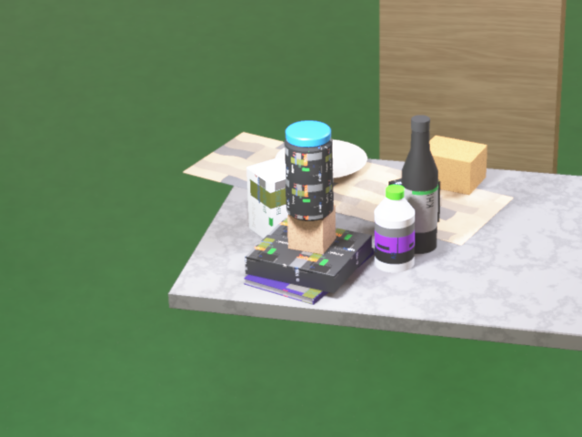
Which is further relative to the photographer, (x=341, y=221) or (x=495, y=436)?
(x=495, y=436)

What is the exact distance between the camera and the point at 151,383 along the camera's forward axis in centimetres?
413.6

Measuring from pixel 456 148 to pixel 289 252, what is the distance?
446 millimetres

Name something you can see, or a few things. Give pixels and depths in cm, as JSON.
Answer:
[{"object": "box", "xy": [459, 164], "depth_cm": 293.2}, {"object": "bottle", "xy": [394, 232], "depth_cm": 267.8}]

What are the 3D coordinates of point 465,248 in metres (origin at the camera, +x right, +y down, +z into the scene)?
(0.289, 0.051, 2.777)

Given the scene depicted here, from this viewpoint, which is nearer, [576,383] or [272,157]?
[272,157]

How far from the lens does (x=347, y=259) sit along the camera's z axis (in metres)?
2.66

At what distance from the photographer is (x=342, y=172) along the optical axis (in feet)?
9.96

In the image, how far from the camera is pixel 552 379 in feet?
13.49

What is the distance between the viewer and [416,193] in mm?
2714

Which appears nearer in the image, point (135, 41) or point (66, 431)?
point (66, 431)

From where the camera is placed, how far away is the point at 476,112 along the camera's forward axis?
4.42m

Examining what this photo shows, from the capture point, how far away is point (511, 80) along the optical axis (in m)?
4.35

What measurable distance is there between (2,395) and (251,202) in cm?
150.2

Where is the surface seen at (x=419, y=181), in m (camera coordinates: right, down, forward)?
(0.208, -0.060, 2.703)

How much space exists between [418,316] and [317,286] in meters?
0.17

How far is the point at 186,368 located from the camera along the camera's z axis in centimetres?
419.5

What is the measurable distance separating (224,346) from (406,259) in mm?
1638
